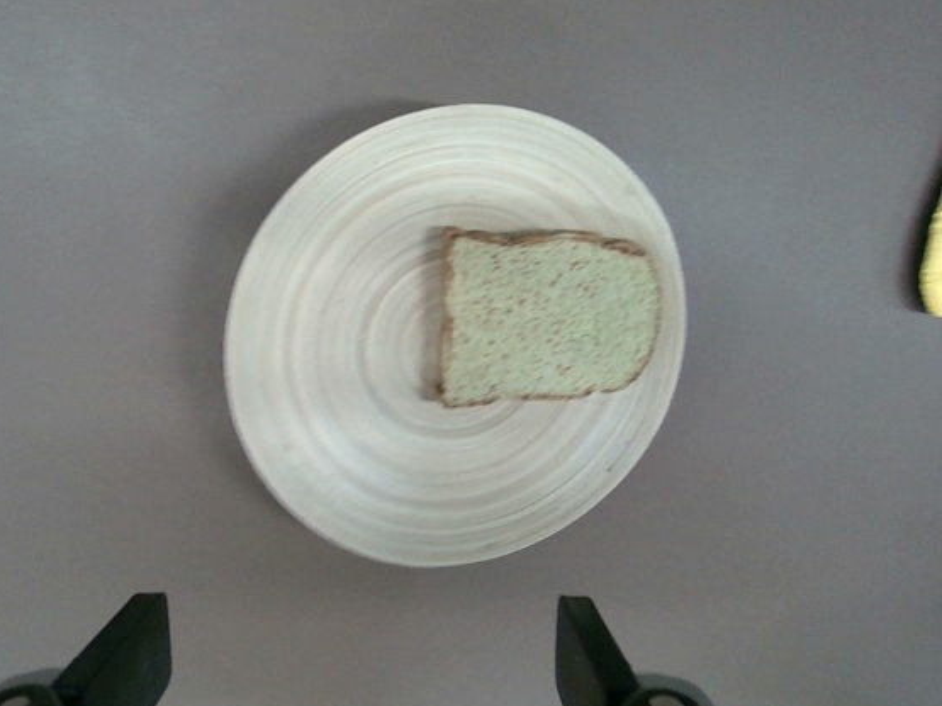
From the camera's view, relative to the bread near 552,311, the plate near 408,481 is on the left.
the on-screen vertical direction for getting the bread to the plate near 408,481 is down
